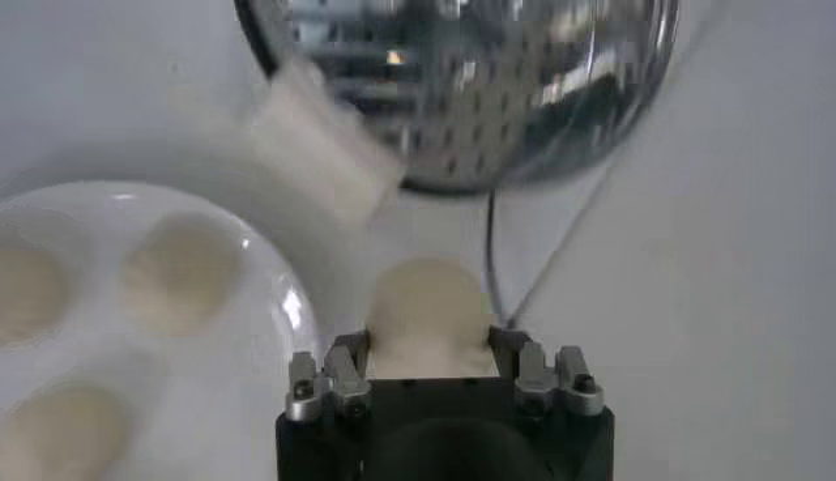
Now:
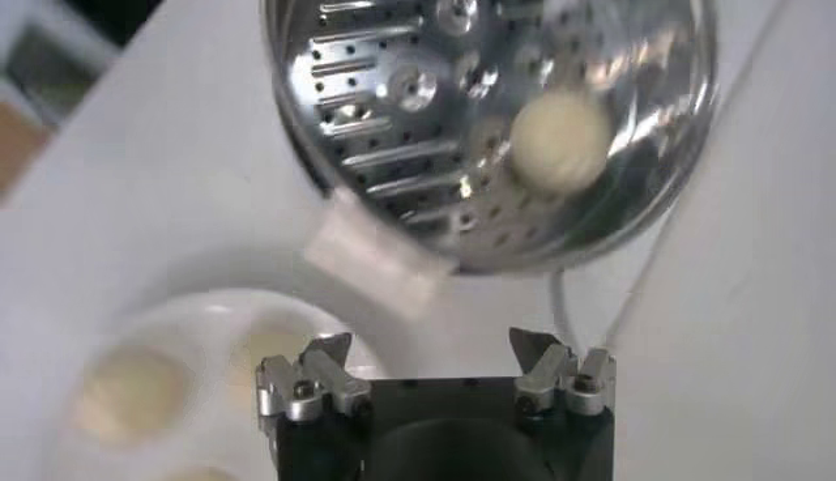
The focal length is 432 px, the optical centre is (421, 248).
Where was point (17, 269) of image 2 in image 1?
out of view
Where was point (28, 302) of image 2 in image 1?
out of view
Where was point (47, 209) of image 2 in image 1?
out of view
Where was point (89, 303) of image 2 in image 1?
out of view
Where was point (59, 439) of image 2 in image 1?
out of view
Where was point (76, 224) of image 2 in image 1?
out of view
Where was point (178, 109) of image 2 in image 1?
out of view
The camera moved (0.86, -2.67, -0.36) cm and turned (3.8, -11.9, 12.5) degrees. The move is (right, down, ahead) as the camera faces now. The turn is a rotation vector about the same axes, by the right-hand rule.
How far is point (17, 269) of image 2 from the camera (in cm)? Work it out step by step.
Same point in image 1: out of view, so can't triangulate
Depth by eye: about 38.1 cm
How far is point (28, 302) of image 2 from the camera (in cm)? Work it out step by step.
Same point in image 1: out of view, so can't triangulate
Depth by eye: about 38.1 cm
